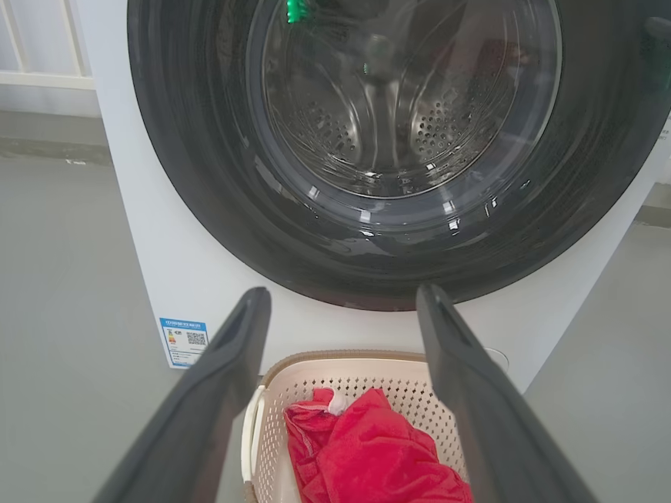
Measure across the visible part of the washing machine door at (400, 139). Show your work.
Actual span: about 45.3 cm
Opposite edges: (151, 139), (654, 139)
Apparent span = 654 - 151 = 503 px
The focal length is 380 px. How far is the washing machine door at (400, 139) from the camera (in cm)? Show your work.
Distance from the camera = focal length * actual span / apparent span = 380 * 45.3 / 503 = 34.2 cm
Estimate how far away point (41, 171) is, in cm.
112.9
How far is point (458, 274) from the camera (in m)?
0.417
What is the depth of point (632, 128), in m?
0.319
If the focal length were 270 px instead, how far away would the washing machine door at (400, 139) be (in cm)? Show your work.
Distance from the camera = focal length * actual span / apparent span = 270 * 45.3 / 503 = 24.3 cm
